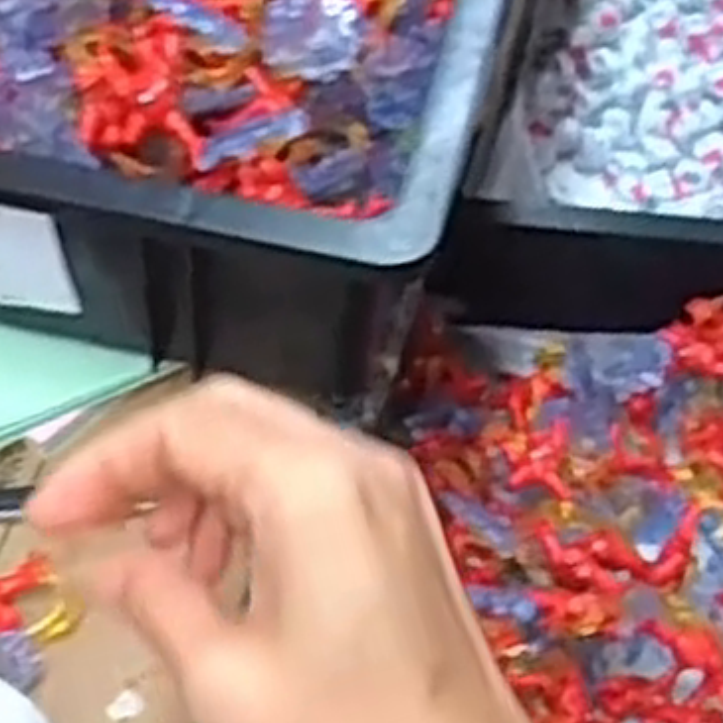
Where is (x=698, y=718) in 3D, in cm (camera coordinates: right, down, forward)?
(13.2, 14.1, 59.2)

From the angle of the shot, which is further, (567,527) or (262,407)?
(567,527)

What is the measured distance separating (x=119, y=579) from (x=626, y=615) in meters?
0.307

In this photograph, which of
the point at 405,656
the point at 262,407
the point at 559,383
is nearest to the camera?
the point at 405,656

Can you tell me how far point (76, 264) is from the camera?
0.506 metres

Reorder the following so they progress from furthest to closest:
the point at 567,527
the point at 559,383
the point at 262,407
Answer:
1. the point at 559,383
2. the point at 567,527
3. the point at 262,407

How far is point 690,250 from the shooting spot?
709 millimetres

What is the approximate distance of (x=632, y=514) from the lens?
0.683 meters

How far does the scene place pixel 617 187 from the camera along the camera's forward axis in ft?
3.267

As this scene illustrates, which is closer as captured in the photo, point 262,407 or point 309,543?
point 309,543

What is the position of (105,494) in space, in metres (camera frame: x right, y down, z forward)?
(-0.058, 0.030, 0.339)

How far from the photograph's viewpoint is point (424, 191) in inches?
18.22

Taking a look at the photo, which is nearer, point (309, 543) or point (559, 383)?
point (309, 543)

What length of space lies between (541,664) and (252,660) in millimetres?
315

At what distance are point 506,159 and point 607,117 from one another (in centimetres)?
9.7

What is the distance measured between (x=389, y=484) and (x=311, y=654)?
41 mm

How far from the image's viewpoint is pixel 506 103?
1.001 metres

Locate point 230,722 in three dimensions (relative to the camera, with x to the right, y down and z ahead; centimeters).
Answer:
(-2.7, 7.5, 30.6)

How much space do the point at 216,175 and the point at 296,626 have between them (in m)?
0.248

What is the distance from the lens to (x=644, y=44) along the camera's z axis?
105.9 centimetres

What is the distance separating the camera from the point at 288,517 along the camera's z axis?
0.306m

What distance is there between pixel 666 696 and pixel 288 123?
290mm

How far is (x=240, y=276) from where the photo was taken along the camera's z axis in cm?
52.9
